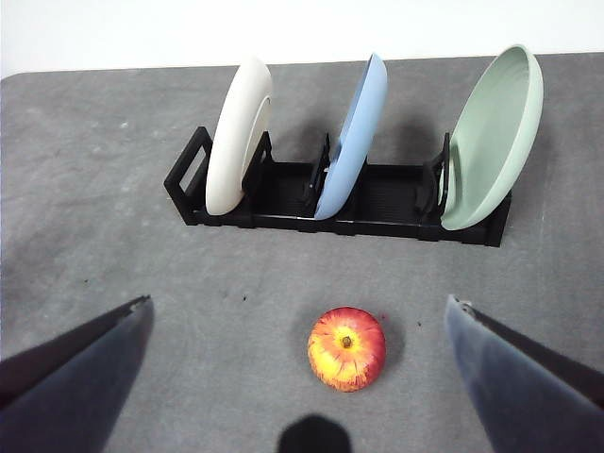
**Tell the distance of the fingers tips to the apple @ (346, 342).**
25.3 cm

